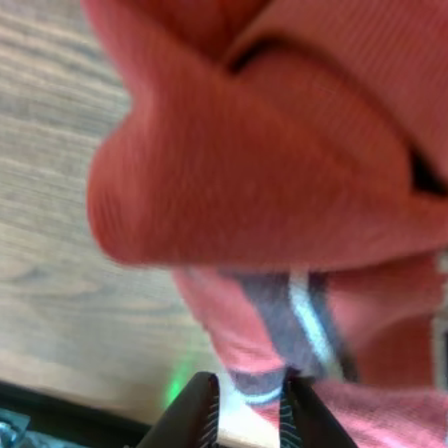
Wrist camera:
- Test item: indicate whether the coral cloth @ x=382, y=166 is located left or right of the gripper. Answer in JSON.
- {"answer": "right"}
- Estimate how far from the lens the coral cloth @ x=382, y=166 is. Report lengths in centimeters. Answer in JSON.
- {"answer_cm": 7.7}
